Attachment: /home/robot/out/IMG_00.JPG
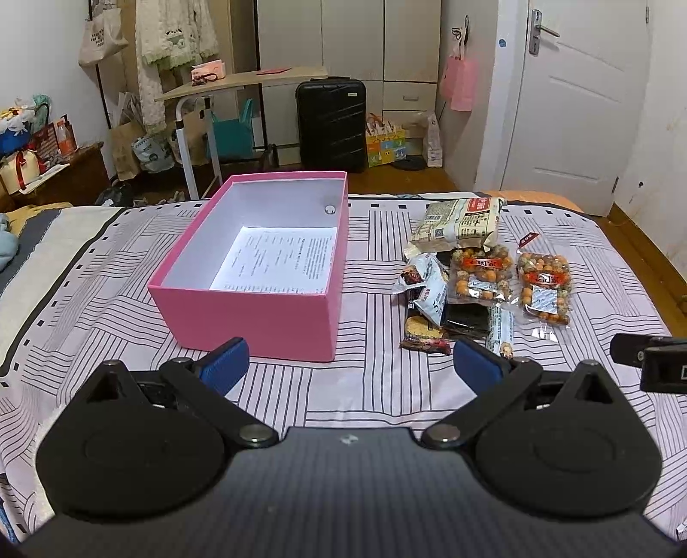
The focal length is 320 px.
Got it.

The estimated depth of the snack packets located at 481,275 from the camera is 39.1cm.
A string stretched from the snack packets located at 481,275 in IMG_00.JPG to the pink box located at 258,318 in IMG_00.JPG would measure 27.7cm.
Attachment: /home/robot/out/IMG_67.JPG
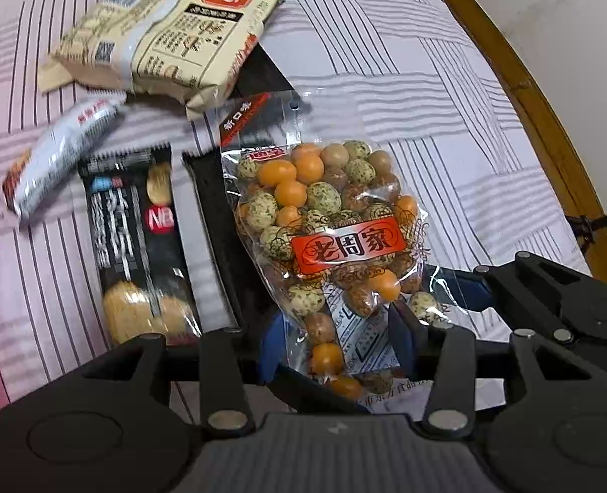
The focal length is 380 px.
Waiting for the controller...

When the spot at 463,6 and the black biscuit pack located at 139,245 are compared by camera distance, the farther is the spot at 463,6.
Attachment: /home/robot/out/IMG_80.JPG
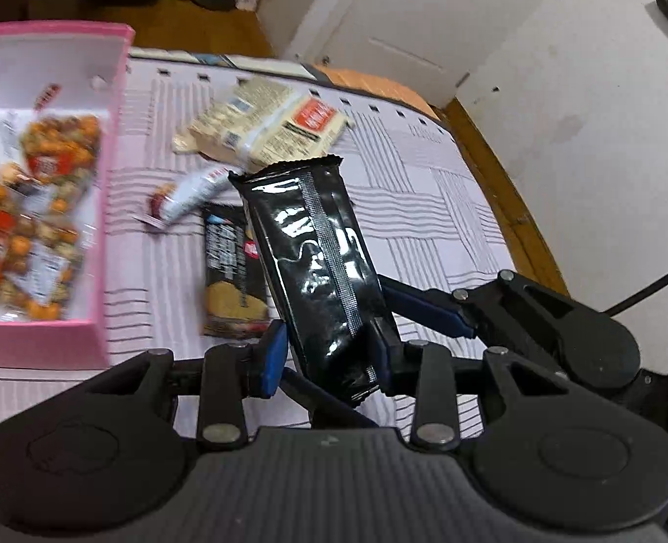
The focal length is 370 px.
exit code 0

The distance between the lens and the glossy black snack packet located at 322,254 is 14.5cm.
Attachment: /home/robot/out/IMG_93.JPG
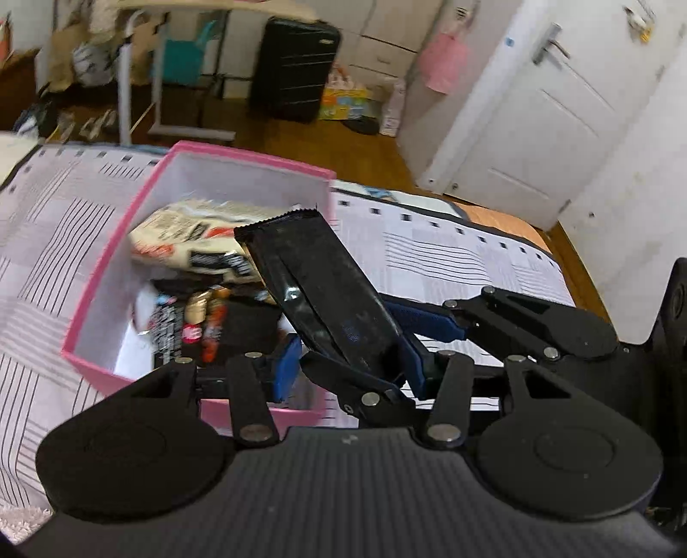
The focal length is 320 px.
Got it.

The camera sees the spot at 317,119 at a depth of 156.6cm.
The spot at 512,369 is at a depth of 8.4cm.
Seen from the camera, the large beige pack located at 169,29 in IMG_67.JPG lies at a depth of 19.9cm.
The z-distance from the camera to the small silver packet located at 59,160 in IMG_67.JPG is 17.6cm.
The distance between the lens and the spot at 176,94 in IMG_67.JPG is 20.6cm.
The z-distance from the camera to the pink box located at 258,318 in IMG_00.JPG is 30.4cm.
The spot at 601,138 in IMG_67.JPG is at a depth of 105.6cm.
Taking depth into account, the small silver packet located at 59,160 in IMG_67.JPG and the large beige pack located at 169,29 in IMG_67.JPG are 10.5cm apart.
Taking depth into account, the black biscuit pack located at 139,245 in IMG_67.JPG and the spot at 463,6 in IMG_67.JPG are 169.7cm apart.
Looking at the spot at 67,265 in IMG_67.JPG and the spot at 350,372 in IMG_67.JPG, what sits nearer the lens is the spot at 350,372 in IMG_67.JPG.
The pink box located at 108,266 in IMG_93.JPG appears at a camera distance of 22.0cm.
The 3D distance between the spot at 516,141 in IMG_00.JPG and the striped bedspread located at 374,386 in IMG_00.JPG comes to 137.7cm.
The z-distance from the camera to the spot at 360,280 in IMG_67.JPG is 15.1cm.
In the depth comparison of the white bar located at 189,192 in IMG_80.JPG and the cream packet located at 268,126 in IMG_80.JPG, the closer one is the white bar.
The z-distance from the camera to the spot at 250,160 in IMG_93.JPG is 35.4cm.
